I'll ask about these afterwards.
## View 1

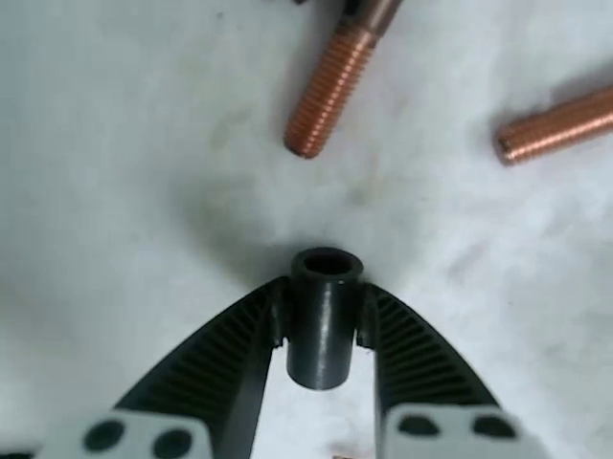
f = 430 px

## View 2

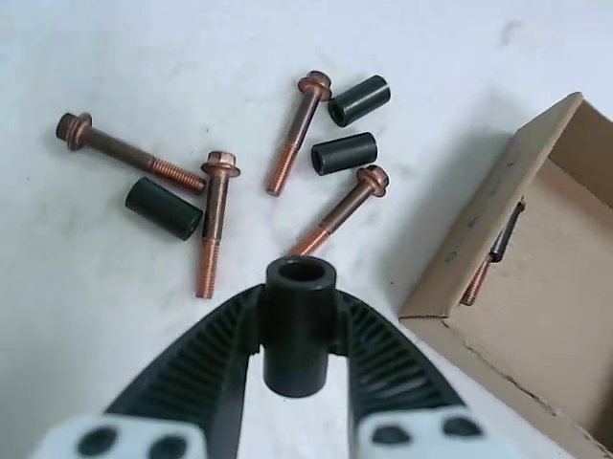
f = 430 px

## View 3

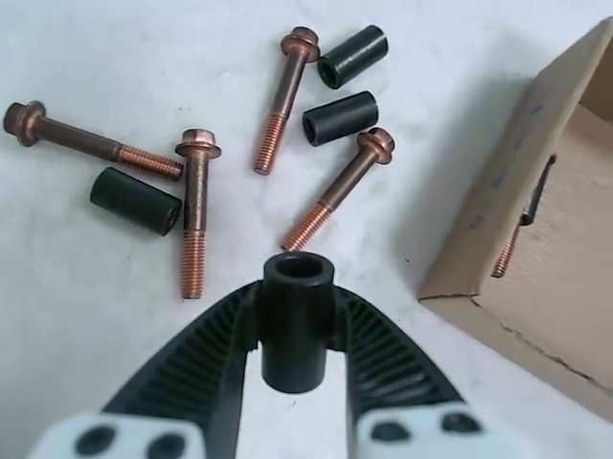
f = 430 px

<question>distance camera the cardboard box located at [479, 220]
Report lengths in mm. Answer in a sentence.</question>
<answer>The scene depth at the cardboard box located at [479, 220] is 197mm.</answer>
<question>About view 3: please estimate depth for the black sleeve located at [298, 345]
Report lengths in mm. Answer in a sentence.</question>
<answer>From the lens, the black sleeve located at [298, 345] is about 122mm away.</answer>
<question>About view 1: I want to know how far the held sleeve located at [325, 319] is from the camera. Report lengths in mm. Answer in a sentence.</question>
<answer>The held sleeve located at [325, 319] appears at a camera distance of 121mm.</answer>
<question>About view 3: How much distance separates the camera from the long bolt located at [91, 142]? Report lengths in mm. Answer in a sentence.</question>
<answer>The long bolt located at [91, 142] sits 192mm from the camera.</answer>
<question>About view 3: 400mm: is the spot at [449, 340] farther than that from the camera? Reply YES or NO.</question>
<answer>NO</answer>
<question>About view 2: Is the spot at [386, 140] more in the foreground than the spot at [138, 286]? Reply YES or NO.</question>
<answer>NO</answer>
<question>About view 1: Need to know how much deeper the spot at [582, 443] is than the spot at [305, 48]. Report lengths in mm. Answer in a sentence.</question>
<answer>Subtracting the depth of the spot at [305, 48] from that of the spot at [582, 443] gives 56mm.</answer>
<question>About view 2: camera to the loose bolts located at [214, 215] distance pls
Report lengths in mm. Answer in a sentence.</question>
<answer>The depth of the loose bolts located at [214, 215] is 222mm.</answer>
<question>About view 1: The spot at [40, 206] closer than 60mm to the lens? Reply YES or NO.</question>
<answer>NO</answer>
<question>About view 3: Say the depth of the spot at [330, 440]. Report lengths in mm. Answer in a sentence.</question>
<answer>The spot at [330, 440] lies at roughly 190mm from the camera.</answer>
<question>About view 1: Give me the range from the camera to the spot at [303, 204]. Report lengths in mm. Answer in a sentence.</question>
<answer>By my estimate, the spot at [303, 204] is 120mm from the camera.</answer>
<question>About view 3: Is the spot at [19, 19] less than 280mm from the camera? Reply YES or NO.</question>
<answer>YES</answer>
